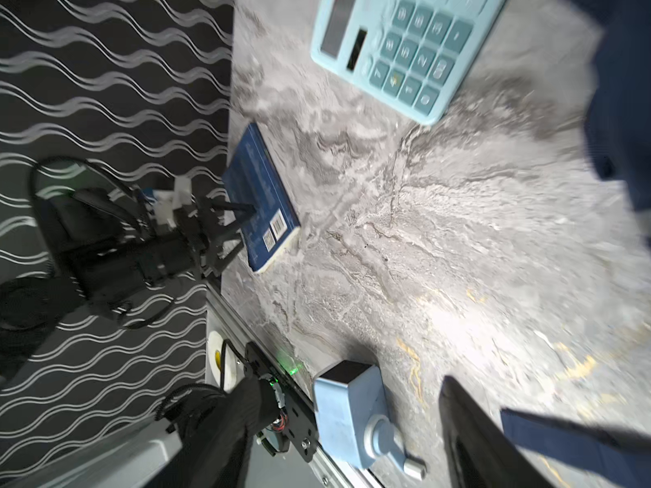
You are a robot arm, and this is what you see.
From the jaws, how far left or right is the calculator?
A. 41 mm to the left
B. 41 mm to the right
B
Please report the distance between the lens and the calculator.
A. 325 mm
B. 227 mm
B
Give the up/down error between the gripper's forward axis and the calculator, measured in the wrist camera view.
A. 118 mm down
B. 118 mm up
B
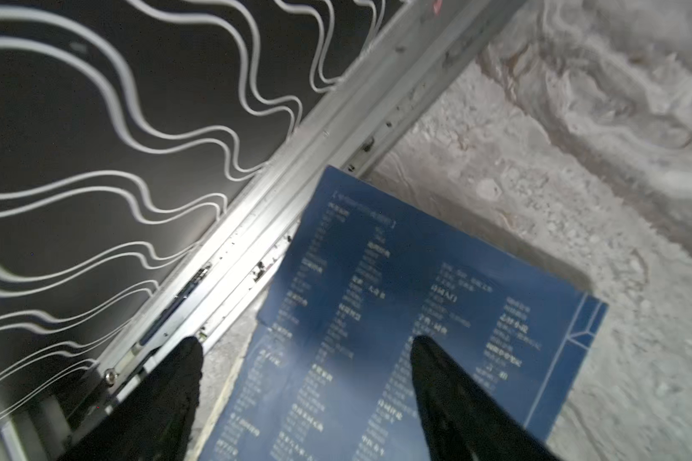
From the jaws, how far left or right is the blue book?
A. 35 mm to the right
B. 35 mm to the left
A
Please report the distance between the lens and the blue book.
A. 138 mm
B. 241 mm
A
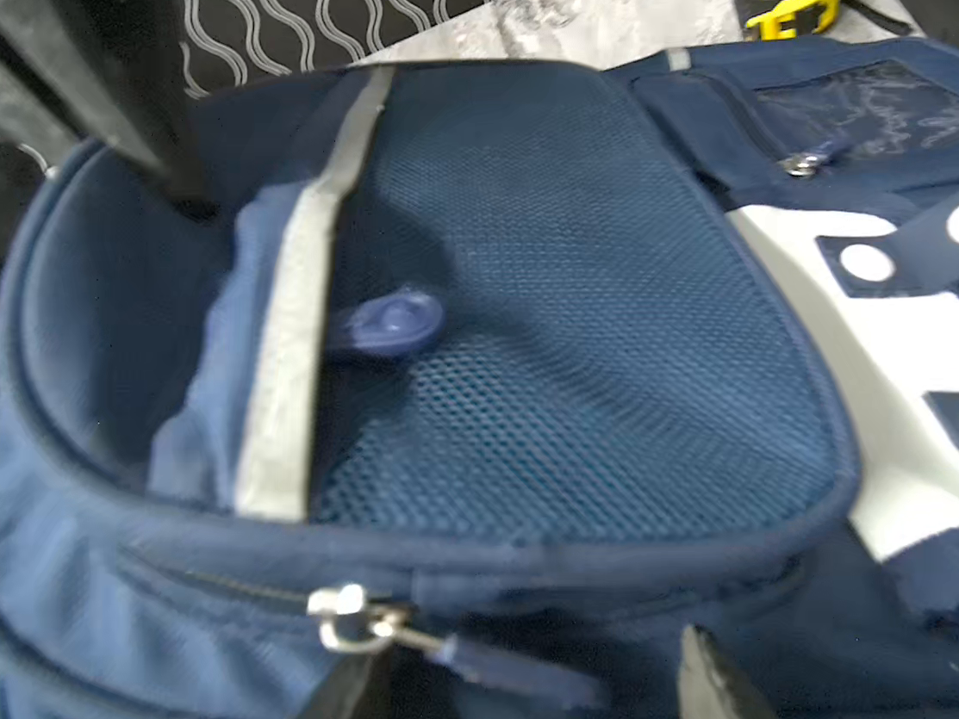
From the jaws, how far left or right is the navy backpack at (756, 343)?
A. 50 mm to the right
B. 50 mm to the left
A
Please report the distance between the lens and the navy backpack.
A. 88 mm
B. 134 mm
B
